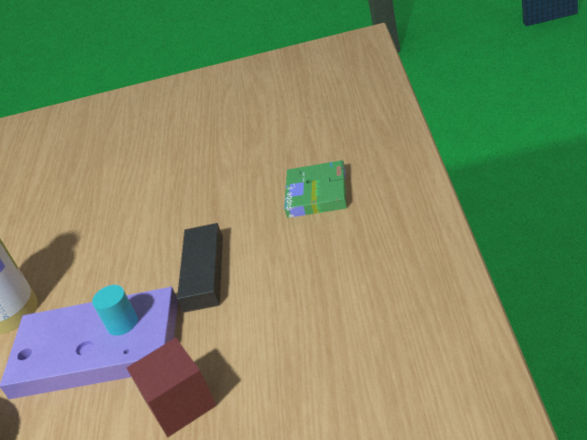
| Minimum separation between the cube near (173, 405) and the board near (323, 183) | 188 mm |
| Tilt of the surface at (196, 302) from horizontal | 90 degrees |
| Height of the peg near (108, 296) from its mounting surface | 32 mm |
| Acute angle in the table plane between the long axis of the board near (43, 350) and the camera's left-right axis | 2 degrees |
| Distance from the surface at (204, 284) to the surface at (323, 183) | 160 mm |
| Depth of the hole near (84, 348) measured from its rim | 4 mm |
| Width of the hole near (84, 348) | 15 mm |
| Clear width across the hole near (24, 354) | 13 mm |
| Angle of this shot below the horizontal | 38 degrees |
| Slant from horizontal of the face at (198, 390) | 90 degrees |
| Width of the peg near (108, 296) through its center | 27 mm |
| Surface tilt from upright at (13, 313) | 1 degree |
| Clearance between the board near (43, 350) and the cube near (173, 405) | 16 mm |
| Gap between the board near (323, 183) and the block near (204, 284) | 63 mm |
